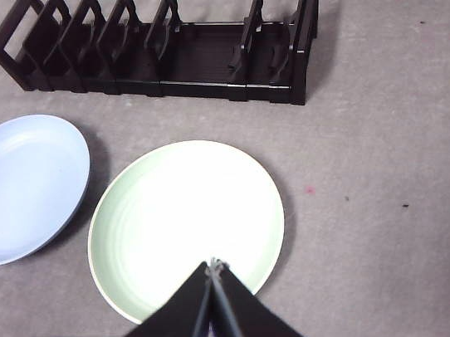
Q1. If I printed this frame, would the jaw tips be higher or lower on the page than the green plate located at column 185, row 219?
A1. lower

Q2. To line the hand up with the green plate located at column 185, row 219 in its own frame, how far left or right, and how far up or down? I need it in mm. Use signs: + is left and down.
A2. (+33, +95)

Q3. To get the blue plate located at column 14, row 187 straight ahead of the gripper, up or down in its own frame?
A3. down

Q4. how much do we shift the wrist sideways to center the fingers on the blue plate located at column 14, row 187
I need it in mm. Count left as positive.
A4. +249

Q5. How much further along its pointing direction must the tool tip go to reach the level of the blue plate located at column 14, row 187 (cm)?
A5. 33.4

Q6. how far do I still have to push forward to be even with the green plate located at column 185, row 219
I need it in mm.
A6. 263

